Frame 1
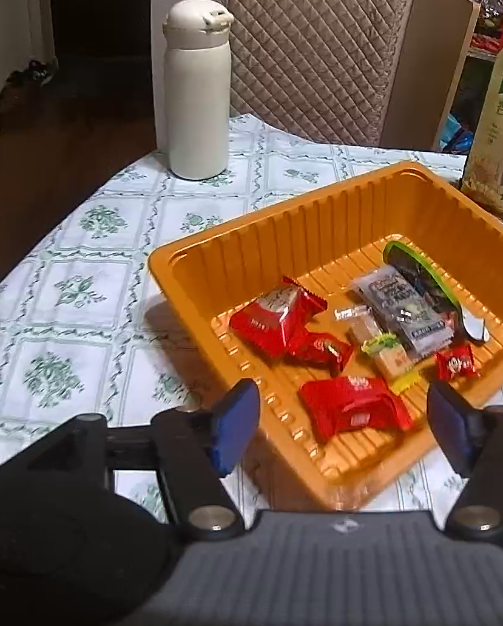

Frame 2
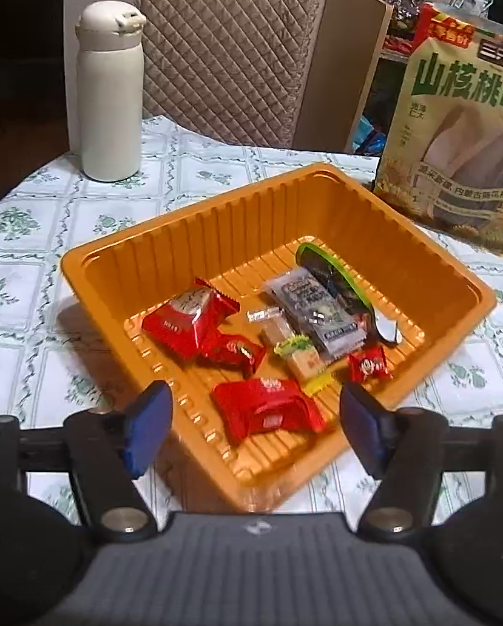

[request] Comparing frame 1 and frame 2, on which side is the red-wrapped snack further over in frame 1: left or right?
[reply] right
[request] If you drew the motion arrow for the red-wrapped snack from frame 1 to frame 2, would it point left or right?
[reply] left
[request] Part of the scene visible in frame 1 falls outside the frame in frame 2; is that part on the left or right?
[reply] left
